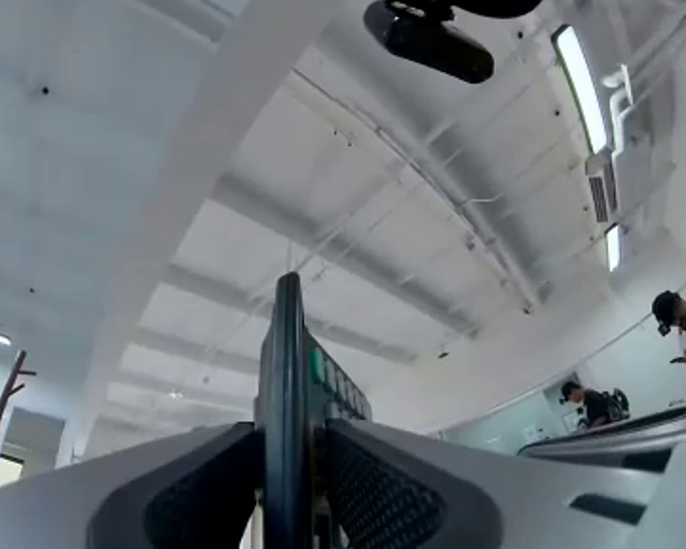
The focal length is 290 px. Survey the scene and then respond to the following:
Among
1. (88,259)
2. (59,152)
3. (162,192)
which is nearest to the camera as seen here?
(162,192)

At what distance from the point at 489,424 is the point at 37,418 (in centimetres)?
836.2

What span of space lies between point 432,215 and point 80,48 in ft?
11.40

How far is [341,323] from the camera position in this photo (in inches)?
185.28

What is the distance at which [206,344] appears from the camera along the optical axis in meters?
4.39

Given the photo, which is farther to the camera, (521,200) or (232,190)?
(521,200)

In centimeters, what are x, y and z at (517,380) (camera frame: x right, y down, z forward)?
(327.3, 189.7, 488.1)

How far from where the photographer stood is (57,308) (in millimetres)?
2963

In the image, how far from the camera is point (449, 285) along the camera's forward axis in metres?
4.40

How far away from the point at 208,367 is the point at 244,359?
0.68 metres

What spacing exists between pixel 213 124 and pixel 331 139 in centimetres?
181.2

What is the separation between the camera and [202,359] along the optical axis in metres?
4.34

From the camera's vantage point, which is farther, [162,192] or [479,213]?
[479,213]

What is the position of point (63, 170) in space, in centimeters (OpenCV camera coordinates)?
(-257.7, -105.1, 186.1)

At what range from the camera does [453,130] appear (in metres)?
2.41

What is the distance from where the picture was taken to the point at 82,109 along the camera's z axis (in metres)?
1.59

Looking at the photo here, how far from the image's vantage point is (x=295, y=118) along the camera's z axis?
2211mm

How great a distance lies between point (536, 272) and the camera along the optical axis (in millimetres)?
4383

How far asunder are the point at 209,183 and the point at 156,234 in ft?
1.10

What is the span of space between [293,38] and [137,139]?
2123 mm

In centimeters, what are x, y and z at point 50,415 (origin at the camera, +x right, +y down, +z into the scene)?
(-470.0, 234.9, 291.2)

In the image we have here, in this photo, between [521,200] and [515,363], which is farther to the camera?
[515,363]

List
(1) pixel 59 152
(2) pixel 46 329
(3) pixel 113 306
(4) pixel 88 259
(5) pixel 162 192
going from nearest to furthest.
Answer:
(5) pixel 162 192 → (3) pixel 113 306 → (1) pixel 59 152 → (4) pixel 88 259 → (2) pixel 46 329
